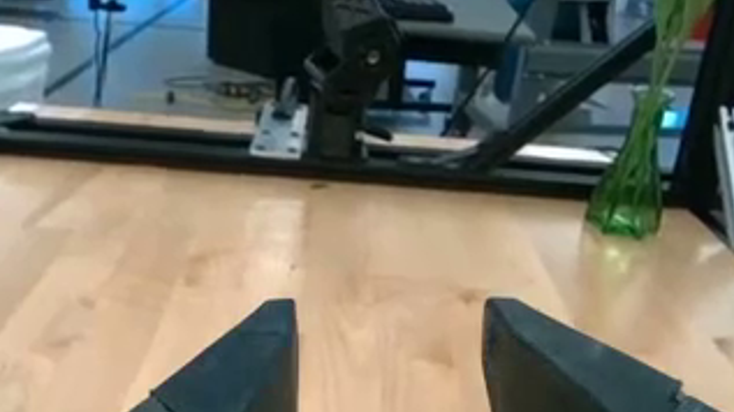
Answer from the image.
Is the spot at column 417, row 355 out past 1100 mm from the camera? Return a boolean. False
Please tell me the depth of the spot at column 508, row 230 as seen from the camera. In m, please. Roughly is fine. It's roughly 0.68 m from the lens.
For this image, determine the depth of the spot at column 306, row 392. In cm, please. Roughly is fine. Looks like 43 cm.
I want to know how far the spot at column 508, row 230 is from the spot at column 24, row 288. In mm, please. roughly 406 mm
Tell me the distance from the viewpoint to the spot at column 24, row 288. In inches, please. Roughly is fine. It's 20 in away.
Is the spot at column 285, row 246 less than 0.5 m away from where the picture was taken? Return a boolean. False
